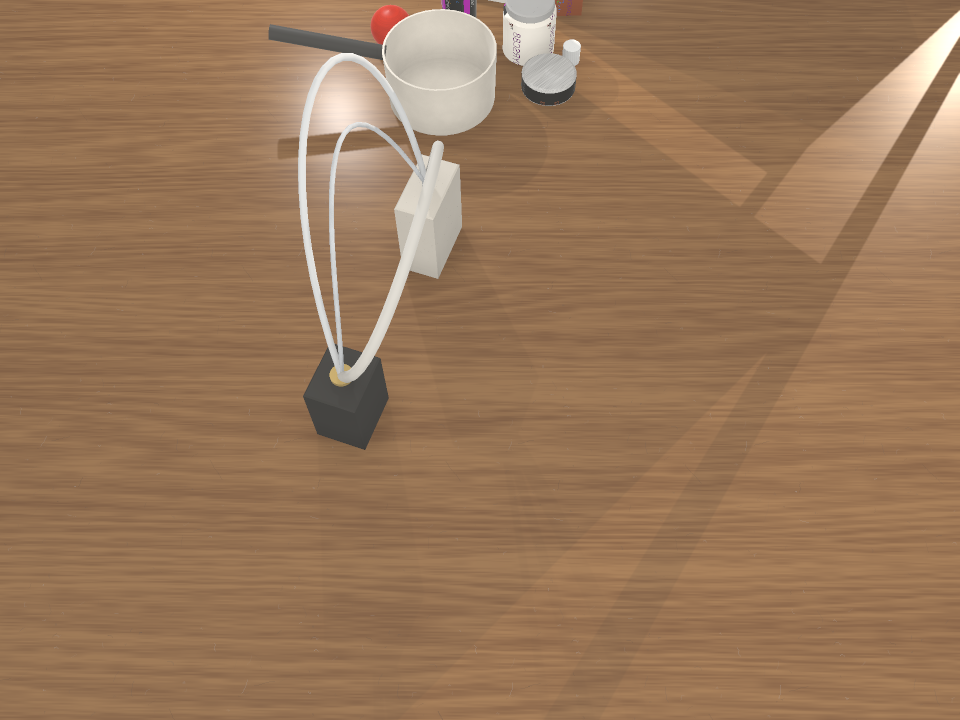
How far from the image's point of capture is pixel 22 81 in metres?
1.50

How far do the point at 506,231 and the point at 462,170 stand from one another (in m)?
0.13

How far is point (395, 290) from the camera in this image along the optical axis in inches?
40.89

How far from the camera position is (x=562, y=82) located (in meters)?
1.44

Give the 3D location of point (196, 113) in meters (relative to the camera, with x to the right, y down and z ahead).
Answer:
(-0.441, -0.383, 1.460)

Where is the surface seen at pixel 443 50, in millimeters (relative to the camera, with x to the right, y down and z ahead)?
(-58, -493, 1496)

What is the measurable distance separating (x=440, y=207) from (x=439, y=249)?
75 millimetres

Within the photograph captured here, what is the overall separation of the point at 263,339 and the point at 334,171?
1.094ft

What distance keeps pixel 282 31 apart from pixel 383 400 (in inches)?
23.11

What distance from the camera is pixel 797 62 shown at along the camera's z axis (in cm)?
150.1

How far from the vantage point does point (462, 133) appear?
1.44m

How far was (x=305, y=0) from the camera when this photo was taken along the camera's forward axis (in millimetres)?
1583

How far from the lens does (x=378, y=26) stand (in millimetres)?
1474

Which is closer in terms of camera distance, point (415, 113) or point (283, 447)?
point (283, 447)

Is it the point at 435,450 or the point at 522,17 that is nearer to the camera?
the point at 435,450

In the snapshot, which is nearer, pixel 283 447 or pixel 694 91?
pixel 283 447

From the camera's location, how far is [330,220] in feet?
3.33
